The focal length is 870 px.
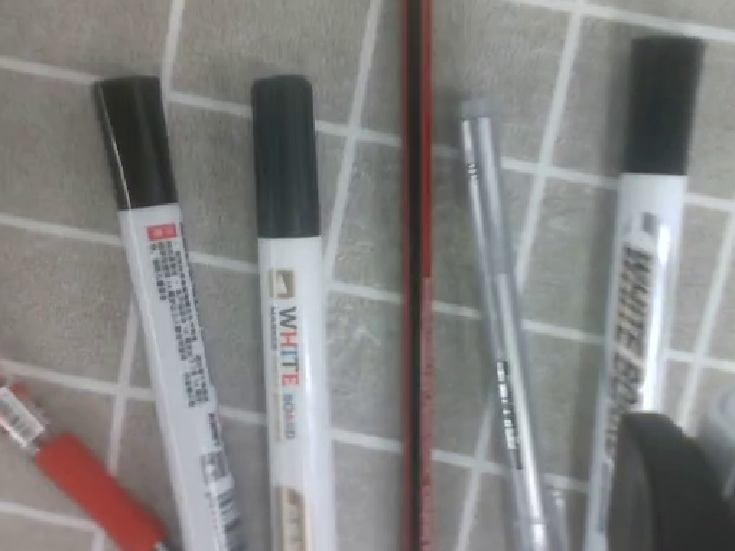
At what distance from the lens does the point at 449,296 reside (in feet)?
0.739

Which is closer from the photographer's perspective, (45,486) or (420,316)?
(420,316)

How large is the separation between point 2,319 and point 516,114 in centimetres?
14.7

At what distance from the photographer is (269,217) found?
0.213 metres

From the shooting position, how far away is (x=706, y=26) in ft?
0.689

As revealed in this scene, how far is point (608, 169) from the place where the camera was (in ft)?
0.710

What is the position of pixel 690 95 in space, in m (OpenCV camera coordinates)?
(0.075, -0.041, 0.202)

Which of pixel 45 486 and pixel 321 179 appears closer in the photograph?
pixel 321 179

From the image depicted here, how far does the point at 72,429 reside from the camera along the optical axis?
24.1cm

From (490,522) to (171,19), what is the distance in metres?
0.155

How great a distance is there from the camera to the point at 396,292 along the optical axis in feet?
0.743

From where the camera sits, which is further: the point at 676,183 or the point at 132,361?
the point at 132,361

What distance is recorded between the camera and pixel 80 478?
23.5cm

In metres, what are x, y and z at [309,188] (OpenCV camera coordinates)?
(-0.014, -0.021, 0.216)

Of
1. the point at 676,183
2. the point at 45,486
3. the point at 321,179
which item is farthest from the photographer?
the point at 45,486

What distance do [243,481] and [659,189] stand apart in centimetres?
13.2

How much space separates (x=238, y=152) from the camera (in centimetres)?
22.6

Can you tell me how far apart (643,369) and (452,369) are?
4.8cm

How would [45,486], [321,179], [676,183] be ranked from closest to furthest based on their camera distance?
[676,183], [321,179], [45,486]

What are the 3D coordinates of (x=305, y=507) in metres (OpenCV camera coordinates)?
(-0.016, 0.060, 0.224)

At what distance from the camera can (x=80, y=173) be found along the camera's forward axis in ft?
0.760

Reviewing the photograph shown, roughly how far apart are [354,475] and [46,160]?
0.116 m

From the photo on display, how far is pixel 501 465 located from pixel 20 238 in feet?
0.462
